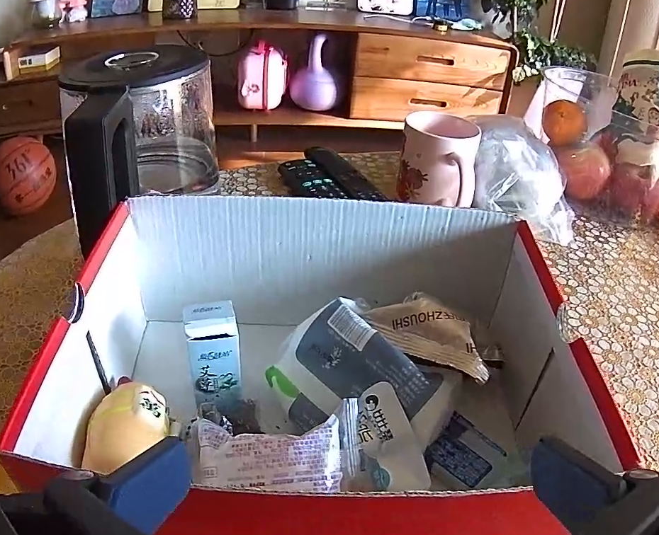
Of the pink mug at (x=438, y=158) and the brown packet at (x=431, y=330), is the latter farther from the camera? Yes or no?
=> no
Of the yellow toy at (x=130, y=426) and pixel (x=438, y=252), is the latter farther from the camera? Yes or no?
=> yes
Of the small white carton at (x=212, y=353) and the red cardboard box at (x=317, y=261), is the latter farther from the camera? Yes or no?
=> yes
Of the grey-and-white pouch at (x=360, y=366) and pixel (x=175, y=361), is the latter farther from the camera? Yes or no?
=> yes
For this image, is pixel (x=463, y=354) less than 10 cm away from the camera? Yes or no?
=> no
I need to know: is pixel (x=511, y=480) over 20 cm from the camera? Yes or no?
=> yes
